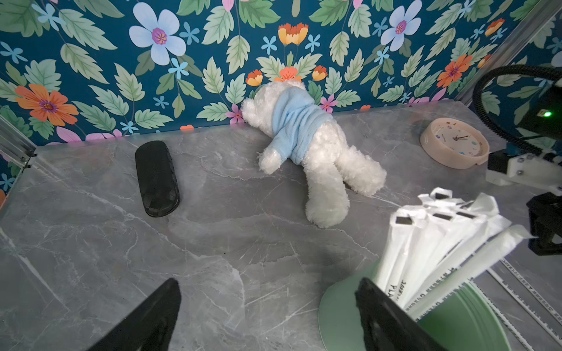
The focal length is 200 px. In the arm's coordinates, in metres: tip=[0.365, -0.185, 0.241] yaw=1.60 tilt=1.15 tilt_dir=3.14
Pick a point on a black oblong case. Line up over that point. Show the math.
Black oblong case: pixel (153, 158)
Spot straight below the gripper: (261, 324)
Gap right in the image ≈ -0.215 m
Gap up in the image ≈ 0.243 m
Image right, in the arm's axes = (cos(yaw), sin(yaw)) = (cos(1.60), sin(1.60)) = (-0.029, 1.000)
Image up, in the arm's axes = (-sin(yaw), cos(yaw)) = (-1.000, -0.029)
Move = gap right * image right + gap up * image up = -0.215 * (-0.029, 1.000) + 0.243 * (-1.000, -0.029) = (-0.237, -0.222) m
New position = tip + move = (0.365, -0.185) + (-0.237, -0.222) = (0.128, -0.407) m
Length of the move = sqrt((-0.237)^2 + (-0.222)^2) = 0.325 m
Lined up before the move (within 0.02 m)? 0.325 >= 0.02, so no
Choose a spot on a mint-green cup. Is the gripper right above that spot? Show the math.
Mint-green cup: pixel (463, 325)
Spot straight below the gripper: (261, 324)
Gap right in the image ≈ 0.164 m
Gap up in the image ≈ -0.010 m
Image right, in the arm's axes = (cos(yaw), sin(yaw)) = (cos(1.60), sin(1.60)) = (-0.029, 1.000)
Image up, in the arm's axes = (-sin(yaw), cos(yaw)) = (-1.000, -0.029)
Move = gap right * image right + gap up * image up = 0.164 * (-0.029, 1.000) + (-0.010) * (-1.000, -0.029) = (0.005, 0.164) m
New position = tip + move = (0.365, -0.185) + (0.005, 0.164) = (0.370, -0.021) m
Length of the move = sqrt(0.005^2 + 0.164^2) = 0.164 m
Lined up (within 0.02 m)? 0.164 >= 0.02, so no
